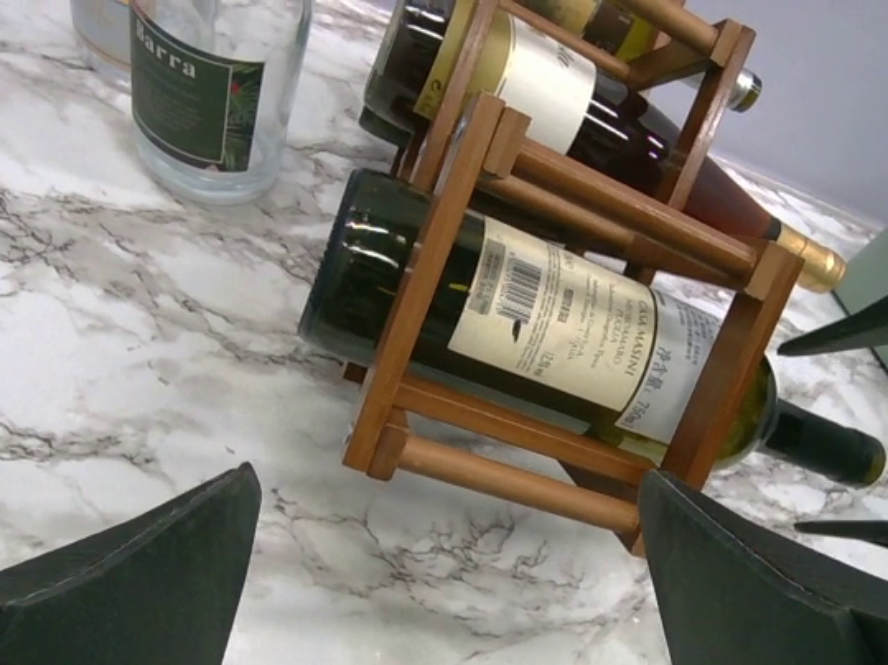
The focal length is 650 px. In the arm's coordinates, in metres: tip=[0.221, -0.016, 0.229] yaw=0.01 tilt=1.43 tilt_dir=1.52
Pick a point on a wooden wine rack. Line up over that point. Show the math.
Wooden wine rack: at (488, 155)
Going straight down, the gripper lands at: (287, 650)
Gap right in the image ~ 0.006 m
Gap up in the image ~ 0.105 m
Image right, in the arm's axes = (cos(yaw), sin(yaw)) = (cos(0.01), sin(0.01)) = (1.000, 0.010)
Image up, in the arm's axes = (-sin(yaw), cos(yaw)) = (-0.010, 1.000)
Move = gap right * image right + gap up * image up = 0.006 * (1.000, 0.010) + 0.105 * (-0.010, 1.000) = (0.005, 0.105) m
New position = tip + move = (0.221, -0.016) + (0.005, 0.105) = (0.226, 0.089) m
Length of the move = sqrt(0.005**2 + 0.105**2) = 0.105 m
Already lined up (within 0.02 m)? 0.105 >= 0.02, so no
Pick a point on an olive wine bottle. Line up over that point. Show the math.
Olive wine bottle: at (539, 330)
Going straight down, the gripper lands at: (287, 650)
Gap right in the image ~ 0.051 m
Gap up in the image ~ 0.088 m
Image right, in the arm's axes = (cos(yaw), sin(yaw)) = (cos(0.01), sin(0.01)) = (1.000, 0.010)
Image up, in the arm's axes = (-sin(yaw), cos(yaw)) = (-0.010, 1.000)
Move = gap right * image right + gap up * image up = 0.051 * (1.000, 0.010) + 0.088 * (-0.010, 1.000) = (0.050, 0.089) m
New position = tip + move = (0.221, -0.016) + (0.050, 0.089) = (0.271, 0.073) m
Length of the move = sqrt(0.050**2 + 0.089**2) = 0.102 m
Already lined up (within 0.02 m)? 0.102 >= 0.02, so no
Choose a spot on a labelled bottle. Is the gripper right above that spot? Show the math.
Labelled bottle: at (216, 66)
Going straight down, the gripper lands at: (287, 650)
Gap right in the image ~ -0.095 m
Gap up in the image ~ 0.265 m
Image right, in the arm's axes = (cos(yaw), sin(yaw)) = (cos(0.01), sin(0.01)) = (1.000, 0.010)
Image up, in the arm's axes = (-sin(yaw), cos(yaw)) = (-0.010, 1.000)
Move = gap right * image right + gap up * image up = -0.095 * (1.000, 0.010) + 0.265 * (-0.010, 1.000) = (-0.098, 0.264) m
New position = tip + move = (0.221, -0.016) + (-0.098, 0.264) = (0.123, 0.248) m
Length of the move = sqrt((-0.098)**2 + 0.264**2) = 0.282 m
Lined up (within 0.02 m)? 0.282 >= 0.02, so no
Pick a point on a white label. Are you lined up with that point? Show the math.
White label: at (546, 83)
Going straight down, the gripper lands at: (287, 650)
Gap right in the image ~ 0.060 m
Gap up in the image ~ 0.243 m
Image right, in the arm's axes = (cos(yaw), sin(yaw)) = (cos(0.01), sin(0.01)) = (1.000, 0.010)
Image up, in the arm's axes = (-sin(yaw), cos(yaw)) = (-0.010, 1.000)
Move = gap right * image right + gap up * image up = 0.060 * (1.000, 0.010) + 0.243 * (-0.010, 1.000) = (0.058, 0.244) m
New position = tip + move = (0.221, -0.016) + (0.058, 0.244) = (0.279, 0.228) m
Length of the move = sqrt(0.058**2 + 0.244**2) = 0.251 m
Lined up (within 0.02 m)? 0.251 >= 0.02, so no
